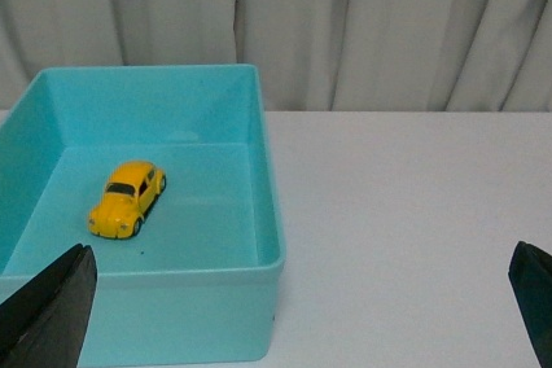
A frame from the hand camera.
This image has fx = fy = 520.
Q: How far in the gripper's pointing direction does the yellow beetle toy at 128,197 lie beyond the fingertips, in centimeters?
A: 29.5 centimeters.
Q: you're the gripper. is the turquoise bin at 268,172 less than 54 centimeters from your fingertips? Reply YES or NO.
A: YES.
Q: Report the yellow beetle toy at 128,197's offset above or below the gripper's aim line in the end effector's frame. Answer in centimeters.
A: 20.5 centimeters down.
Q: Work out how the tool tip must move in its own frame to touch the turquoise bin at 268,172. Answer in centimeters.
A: 0.7 centimeters right; 14.1 centimeters down; 23.9 centimeters forward.
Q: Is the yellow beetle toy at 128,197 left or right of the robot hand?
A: Left.
